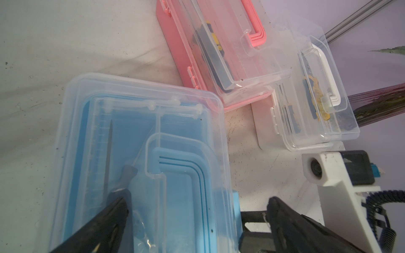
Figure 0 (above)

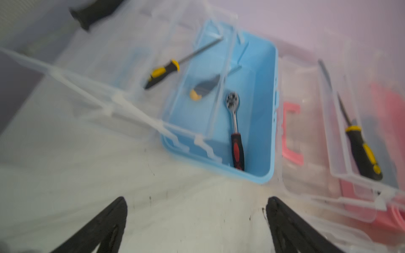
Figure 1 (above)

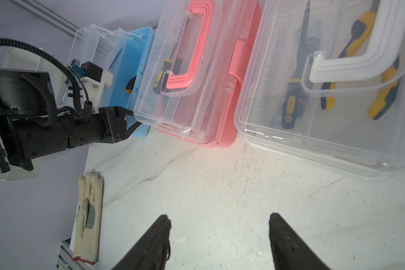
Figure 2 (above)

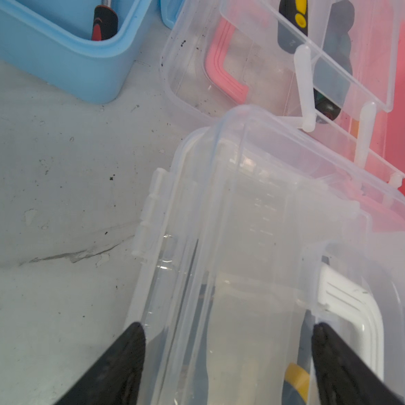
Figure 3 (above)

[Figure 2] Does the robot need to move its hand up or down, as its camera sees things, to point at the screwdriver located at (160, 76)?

up

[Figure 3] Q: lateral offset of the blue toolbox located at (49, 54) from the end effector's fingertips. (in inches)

left by 4.5 inches

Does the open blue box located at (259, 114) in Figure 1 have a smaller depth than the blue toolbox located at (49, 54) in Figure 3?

no

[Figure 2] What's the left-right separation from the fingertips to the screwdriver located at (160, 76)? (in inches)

left by 3.9 inches

